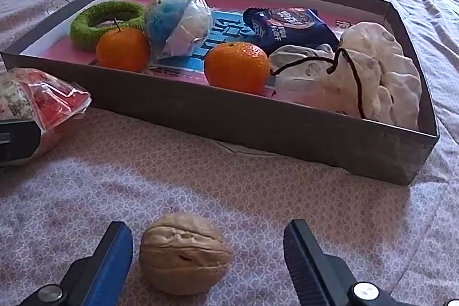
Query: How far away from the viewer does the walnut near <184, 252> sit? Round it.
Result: About 4 inches.
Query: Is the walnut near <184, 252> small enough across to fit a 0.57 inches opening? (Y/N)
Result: N
